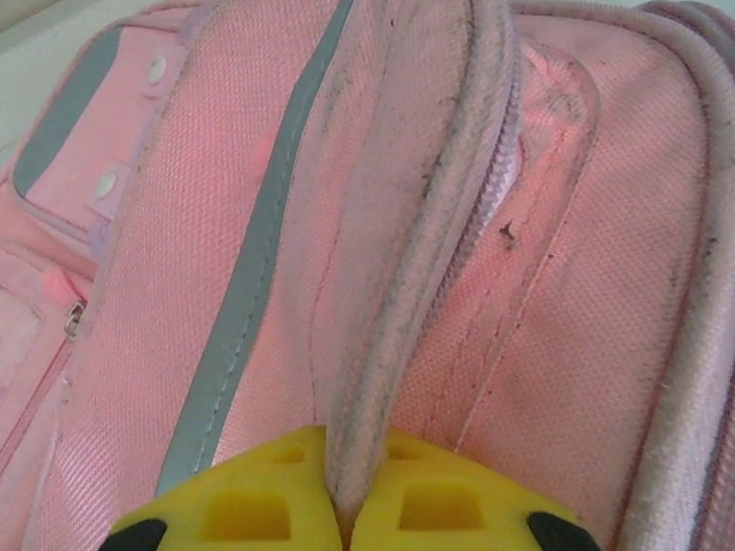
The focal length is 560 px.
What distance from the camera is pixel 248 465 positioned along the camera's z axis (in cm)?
7.7

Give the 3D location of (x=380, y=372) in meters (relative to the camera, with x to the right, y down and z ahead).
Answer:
(0.002, 0.013, 0.074)

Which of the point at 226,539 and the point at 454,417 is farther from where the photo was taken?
the point at 454,417

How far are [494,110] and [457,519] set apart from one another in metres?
0.055

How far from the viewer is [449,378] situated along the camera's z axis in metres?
0.095

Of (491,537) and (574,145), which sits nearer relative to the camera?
(491,537)

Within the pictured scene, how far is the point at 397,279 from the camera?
0.076 m

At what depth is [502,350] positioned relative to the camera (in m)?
0.096

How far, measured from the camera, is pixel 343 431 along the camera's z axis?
7.3 centimetres

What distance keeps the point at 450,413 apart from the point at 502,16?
64mm

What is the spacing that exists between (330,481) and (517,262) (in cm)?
4.8

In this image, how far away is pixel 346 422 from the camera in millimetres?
74

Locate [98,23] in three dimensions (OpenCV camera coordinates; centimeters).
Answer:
(-19.7, -18.5, 38.6)

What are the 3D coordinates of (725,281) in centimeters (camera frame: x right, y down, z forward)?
(5.2, 0.1, 8.4)

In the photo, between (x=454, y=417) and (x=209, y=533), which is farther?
(x=454, y=417)

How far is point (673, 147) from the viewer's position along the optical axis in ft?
0.314

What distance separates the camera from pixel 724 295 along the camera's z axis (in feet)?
0.272

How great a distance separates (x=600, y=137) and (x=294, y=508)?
0.080 meters

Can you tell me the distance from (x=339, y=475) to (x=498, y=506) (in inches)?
0.78

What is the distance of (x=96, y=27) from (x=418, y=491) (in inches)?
16.78

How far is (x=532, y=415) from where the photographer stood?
9.2 cm
